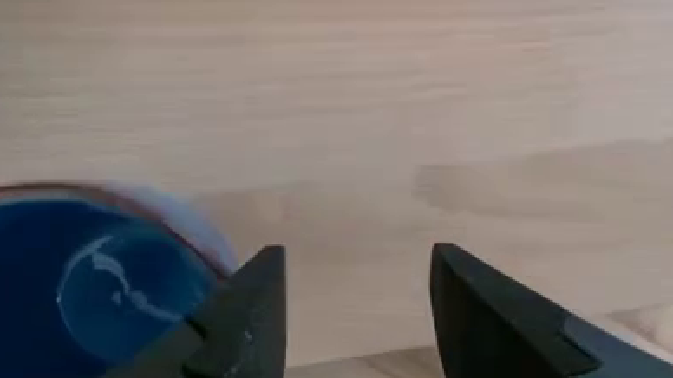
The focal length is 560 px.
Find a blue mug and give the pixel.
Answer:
(23, 306)

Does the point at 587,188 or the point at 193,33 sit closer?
the point at 193,33

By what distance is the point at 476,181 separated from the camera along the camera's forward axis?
0.233 m

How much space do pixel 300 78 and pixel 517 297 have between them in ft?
0.504

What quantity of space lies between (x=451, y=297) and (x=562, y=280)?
0.169 m

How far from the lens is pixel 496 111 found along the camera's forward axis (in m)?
0.233

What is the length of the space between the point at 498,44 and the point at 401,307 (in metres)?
0.116

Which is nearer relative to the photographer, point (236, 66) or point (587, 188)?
point (236, 66)

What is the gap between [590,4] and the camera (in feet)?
0.782

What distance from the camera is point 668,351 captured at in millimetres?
299

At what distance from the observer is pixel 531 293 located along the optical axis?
8.3 centimetres

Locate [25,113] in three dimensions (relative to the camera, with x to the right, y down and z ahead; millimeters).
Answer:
(-116, -28, 200)

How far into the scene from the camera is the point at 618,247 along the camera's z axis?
24.6cm

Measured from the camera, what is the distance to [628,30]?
24.2 centimetres

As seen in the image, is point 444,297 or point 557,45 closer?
point 444,297

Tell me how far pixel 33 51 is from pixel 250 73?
0.081 meters

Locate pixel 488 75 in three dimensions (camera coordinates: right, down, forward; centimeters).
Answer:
(6.3, -4.7, 23.2)

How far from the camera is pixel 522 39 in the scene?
0.234m
